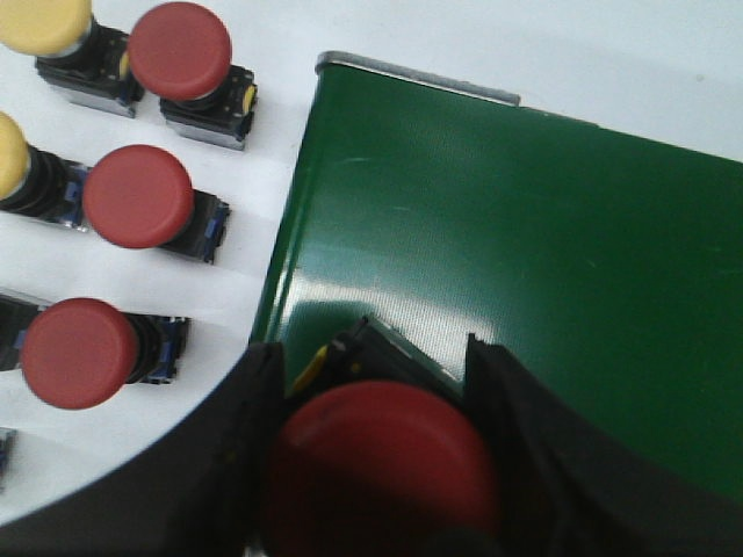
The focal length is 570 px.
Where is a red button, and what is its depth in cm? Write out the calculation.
Position in the image: (78, 353)
Edges: (48, 402), (107, 304)
Size in pixels = sqrt((107 - 48)**2 + (402 - 304)**2) = 114 px
True size ~ 3.7 cm
Depth = focal length * true size / size in pixels = 570 * 3.7 / 114 = 18.5 cm
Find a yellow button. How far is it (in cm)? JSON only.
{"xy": [40, 28], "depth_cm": 21.1}
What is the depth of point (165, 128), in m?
0.283
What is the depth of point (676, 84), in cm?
30.4
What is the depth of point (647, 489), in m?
0.070
